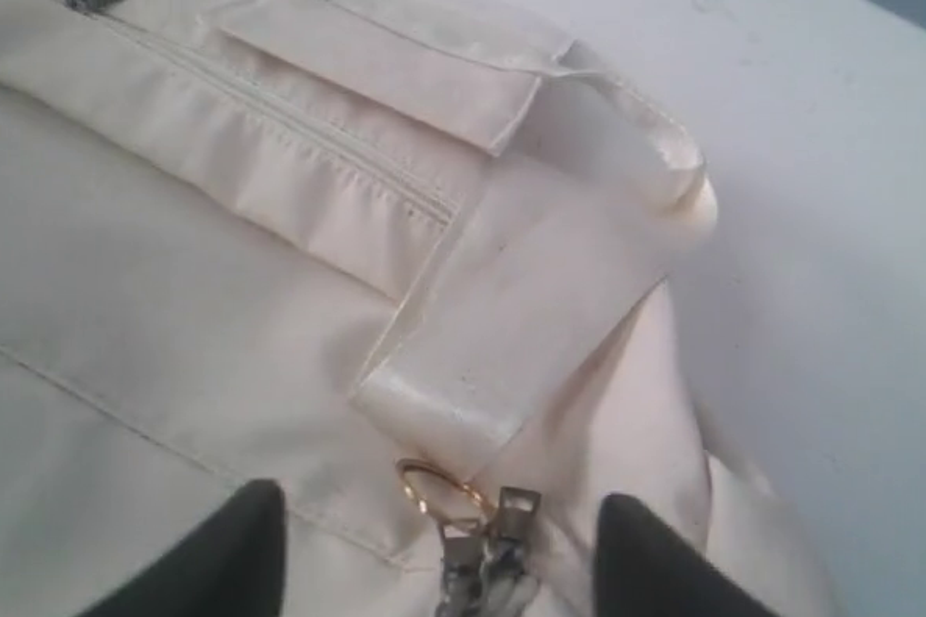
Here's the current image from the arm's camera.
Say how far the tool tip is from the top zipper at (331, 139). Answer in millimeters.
approximately 174mm

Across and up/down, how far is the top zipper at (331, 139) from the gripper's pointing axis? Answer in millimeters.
left 34mm / up 47mm

